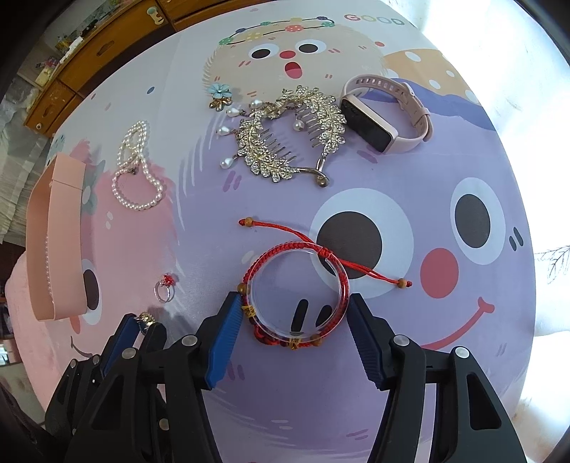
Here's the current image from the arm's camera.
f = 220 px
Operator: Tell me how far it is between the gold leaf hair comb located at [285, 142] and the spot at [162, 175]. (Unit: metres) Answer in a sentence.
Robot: From the gold leaf hair comb located at [285, 142] to the spot at [162, 175] it is 0.100 metres.
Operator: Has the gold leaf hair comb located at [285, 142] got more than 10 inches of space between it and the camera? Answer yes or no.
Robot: no
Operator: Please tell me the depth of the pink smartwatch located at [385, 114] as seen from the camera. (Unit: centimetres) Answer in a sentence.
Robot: Relative to the camera, the pink smartwatch located at [385, 114] sits at a depth of 13.4 centimetres.
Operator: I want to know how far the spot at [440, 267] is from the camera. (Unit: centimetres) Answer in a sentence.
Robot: From the viewpoint of this photo, the spot at [440, 267] is 12.4 centimetres away.
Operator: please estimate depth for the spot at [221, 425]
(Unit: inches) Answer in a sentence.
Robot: From where the picture was taken, the spot at [221, 425] is about 5.0 inches away.
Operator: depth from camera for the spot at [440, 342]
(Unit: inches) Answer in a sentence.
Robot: Looking through the camera, the spot at [440, 342] is about 4.7 inches away.
